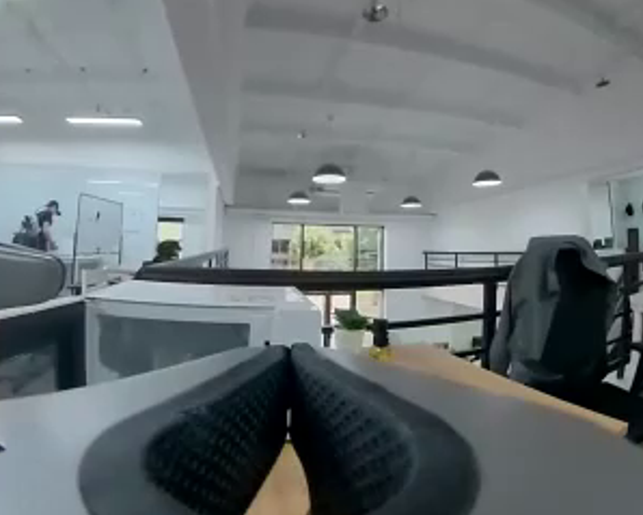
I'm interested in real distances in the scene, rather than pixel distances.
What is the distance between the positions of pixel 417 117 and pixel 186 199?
470.7 cm

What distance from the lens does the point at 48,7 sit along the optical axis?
2.366 meters

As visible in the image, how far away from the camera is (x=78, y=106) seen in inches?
185.57

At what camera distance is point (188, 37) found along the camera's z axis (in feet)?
4.581

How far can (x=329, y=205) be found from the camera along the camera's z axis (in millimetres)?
7209

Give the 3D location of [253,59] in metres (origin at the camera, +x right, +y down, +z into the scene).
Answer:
(-0.938, -2.766, 3.962)

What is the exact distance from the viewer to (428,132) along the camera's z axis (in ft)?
20.685

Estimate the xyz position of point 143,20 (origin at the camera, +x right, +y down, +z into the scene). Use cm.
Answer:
(-217.7, -282.3, 295.1)

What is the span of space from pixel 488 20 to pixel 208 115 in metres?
3.478

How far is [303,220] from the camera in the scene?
7188mm

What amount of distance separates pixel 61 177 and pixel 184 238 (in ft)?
8.579

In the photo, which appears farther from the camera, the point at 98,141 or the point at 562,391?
the point at 98,141

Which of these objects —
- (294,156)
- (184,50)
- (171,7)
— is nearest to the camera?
(171,7)

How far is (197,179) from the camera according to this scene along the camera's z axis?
19.501 feet

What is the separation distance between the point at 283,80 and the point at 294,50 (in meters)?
0.839

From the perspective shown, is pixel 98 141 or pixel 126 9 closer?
pixel 126 9

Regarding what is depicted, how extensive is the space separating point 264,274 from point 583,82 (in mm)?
6189

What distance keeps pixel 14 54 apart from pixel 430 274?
6.122 meters

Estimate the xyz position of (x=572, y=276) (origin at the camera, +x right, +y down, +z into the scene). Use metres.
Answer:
(1.200, 0.140, 1.405)

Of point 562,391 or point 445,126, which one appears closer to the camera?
point 562,391

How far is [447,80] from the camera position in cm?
448.0

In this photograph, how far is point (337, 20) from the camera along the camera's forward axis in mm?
3218

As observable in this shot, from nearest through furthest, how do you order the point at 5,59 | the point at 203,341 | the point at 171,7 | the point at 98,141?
the point at 203,341, the point at 171,7, the point at 5,59, the point at 98,141
